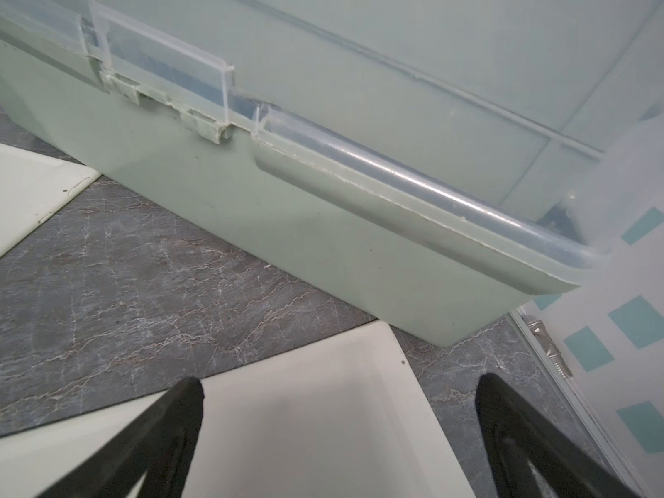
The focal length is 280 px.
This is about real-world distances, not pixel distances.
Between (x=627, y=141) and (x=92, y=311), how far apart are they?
268 millimetres

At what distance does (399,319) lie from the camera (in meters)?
0.20

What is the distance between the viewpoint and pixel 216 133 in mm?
136

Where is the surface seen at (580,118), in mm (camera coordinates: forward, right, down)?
(94, 87, -42)

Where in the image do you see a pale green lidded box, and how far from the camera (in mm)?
(289,223), 173 mm

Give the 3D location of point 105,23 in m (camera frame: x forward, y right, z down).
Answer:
(0.133, -0.108, -0.100)

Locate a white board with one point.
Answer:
[312,430]

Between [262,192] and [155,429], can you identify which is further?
[262,192]

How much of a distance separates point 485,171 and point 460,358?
143 millimetres

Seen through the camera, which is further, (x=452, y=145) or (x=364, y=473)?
(x=364, y=473)

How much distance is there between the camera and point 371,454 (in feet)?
0.51

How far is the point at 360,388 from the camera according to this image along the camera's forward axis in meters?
0.18

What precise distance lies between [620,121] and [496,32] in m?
0.05

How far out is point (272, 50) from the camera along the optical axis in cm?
12.0

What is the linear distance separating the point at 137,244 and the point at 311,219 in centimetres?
13.8

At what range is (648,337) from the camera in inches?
8.21

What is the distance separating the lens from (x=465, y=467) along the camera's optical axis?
16.2cm

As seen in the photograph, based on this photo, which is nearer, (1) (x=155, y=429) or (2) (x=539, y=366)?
(1) (x=155, y=429)

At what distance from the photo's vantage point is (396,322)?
0.20 metres
